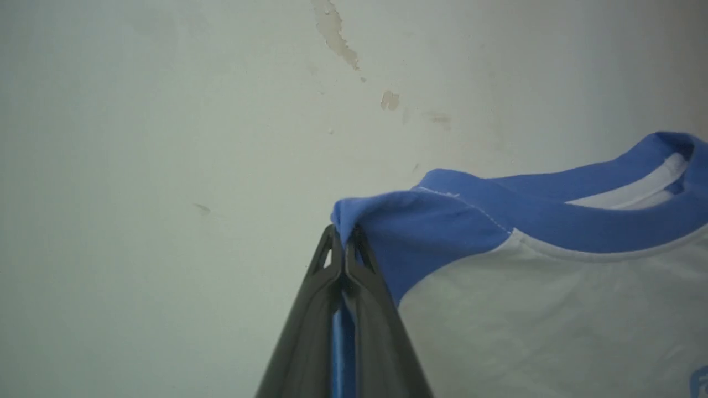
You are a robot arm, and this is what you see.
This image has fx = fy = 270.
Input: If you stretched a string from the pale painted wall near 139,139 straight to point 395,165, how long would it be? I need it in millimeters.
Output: Roughly 206 millimetres.
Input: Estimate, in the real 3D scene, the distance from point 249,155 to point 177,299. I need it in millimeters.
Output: About 128 millimetres, straight-line.
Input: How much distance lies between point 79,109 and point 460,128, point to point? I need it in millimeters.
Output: Roughly 325 millimetres.
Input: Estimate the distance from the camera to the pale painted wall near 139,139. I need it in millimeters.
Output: 213 millimetres.
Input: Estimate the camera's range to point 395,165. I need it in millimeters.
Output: I'd estimate 219 millimetres.
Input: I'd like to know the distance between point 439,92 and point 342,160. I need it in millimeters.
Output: approx 96 millimetres
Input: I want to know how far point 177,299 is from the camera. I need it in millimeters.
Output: 214 millimetres or so.
